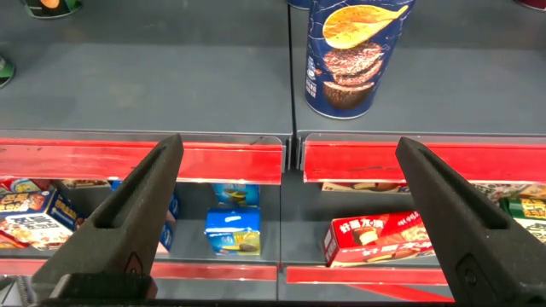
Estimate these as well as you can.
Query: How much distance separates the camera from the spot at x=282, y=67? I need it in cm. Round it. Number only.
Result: 31
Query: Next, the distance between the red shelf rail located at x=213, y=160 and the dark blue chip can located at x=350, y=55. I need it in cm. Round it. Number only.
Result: 15
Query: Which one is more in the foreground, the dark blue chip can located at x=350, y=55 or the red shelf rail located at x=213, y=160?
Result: dark blue chip can
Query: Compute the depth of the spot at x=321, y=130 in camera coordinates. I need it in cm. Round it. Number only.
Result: 25
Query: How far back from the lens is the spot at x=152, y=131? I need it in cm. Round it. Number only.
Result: 26
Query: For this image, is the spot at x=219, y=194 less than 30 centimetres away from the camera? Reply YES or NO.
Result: NO
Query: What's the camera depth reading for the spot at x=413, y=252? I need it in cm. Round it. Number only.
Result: 56
